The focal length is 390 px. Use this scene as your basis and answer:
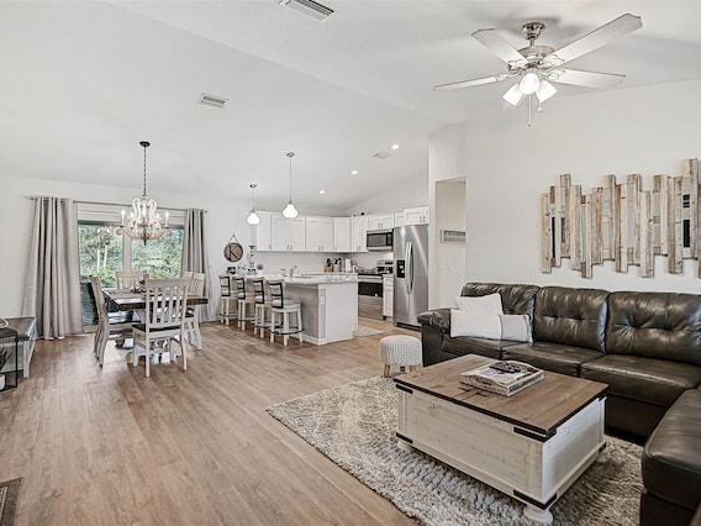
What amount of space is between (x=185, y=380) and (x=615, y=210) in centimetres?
448

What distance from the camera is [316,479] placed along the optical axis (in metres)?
2.20

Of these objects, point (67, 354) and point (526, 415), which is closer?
point (526, 415)

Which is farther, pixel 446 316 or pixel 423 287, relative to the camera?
pixel 423 287

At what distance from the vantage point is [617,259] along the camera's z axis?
3657 mm

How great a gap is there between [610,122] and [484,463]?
3.40m

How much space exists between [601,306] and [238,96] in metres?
4.21

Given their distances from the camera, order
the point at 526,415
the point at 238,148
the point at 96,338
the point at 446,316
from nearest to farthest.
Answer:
1. the point at 526,415
2. the point at 446,316
3. the point at 96,338
4. the point at 238,148

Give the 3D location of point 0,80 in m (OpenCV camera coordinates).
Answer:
(-3.27, -1.70, 3.52)

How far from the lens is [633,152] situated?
3.61m

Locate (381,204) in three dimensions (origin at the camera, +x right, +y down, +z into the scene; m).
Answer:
(0.70, -1.32, 8.70)

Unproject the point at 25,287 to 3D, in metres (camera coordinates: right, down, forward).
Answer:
(-4.96, 0.37, 5.75)

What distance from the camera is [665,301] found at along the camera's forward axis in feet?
10.3

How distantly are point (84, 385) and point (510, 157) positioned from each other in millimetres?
5110

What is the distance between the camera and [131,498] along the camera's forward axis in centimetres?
202

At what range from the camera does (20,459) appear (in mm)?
2375

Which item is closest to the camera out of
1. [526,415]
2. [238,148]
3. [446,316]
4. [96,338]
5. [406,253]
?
[526,415]

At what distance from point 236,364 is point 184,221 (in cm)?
387

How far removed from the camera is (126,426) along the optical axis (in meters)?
2.85

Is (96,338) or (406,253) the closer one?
(96,338)

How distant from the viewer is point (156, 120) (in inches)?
180

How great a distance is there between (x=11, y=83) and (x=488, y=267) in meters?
5.28

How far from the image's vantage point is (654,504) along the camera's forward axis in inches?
63.1
